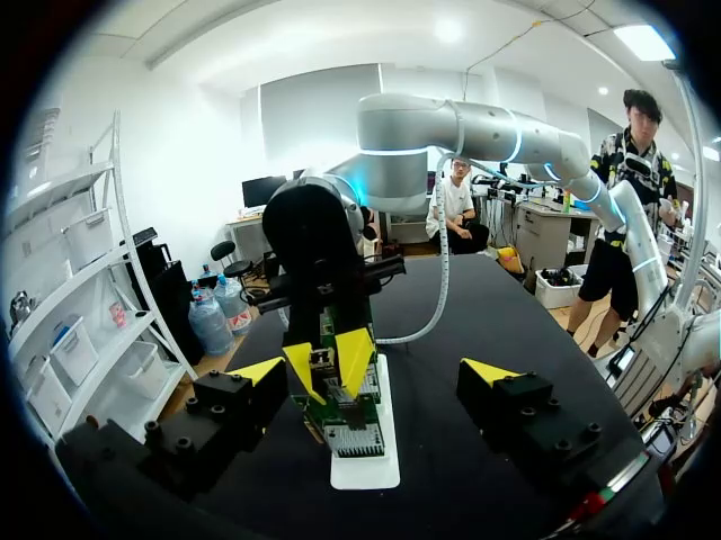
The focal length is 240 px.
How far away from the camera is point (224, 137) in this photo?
217.1 centimetres

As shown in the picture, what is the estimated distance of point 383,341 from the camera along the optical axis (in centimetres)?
42.3

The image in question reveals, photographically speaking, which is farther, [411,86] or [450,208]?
[411,86]

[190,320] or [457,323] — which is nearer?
[457,323]

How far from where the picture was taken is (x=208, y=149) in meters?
1.920

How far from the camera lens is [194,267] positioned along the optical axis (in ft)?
5.947

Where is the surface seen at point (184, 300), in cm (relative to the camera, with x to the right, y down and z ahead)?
(-132.7, 18.2, 128.7)

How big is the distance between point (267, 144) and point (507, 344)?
334.2cm

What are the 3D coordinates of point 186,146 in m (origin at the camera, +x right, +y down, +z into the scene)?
(-1.852, -1.286, 1.558)

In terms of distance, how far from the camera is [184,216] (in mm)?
1667

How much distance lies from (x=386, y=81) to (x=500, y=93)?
1.538m

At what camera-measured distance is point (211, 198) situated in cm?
207.8

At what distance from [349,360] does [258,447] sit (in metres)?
0.238

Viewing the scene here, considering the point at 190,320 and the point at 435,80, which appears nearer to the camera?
the point at 190,320

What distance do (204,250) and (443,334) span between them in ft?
8.024

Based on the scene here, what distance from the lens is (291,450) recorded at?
0.234 metres

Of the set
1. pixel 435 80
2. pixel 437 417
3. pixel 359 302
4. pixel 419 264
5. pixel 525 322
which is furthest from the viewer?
pixel 435 80

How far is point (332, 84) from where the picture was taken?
2265 mm

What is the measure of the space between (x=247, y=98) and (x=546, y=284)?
4.110 metres

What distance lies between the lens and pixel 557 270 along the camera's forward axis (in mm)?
1558

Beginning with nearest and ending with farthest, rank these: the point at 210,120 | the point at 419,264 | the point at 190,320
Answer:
1. the point at 419,264
2. the point at 190,320
3. the point at 210,120

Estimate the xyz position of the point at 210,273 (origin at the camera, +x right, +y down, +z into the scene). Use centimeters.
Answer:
(-143.9, -1.1, 176.1)

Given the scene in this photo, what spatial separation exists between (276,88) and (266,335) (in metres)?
3.363
